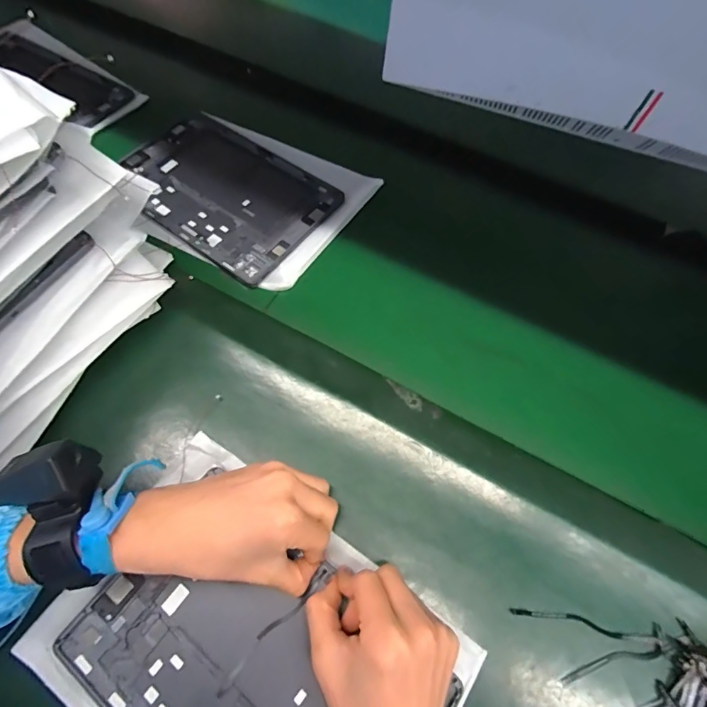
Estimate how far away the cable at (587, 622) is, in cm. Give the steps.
Opposite edges: (511, 614), (662, 631)
Real size ≈ 11.6 cm
Apparent size = √((662 − 511)² + (631 − 614)²) = 152 px
Focal length ≈ 430 px
Depth = focal length × real size ÷ apparent size = 430 × 11.6 ÷ 152 = 32.8 cm
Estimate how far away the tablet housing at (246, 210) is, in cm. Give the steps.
Opposite edges: (149, 143), (298, 244)
Real size ≈ 21.6 cm
Apparent size = √((298 − 149)² + (244 − 143)²) = 180 px
Depth = focal length × real size ÷ apparent size = 430 × 21.6 ÷ 180 = 51.6 cm
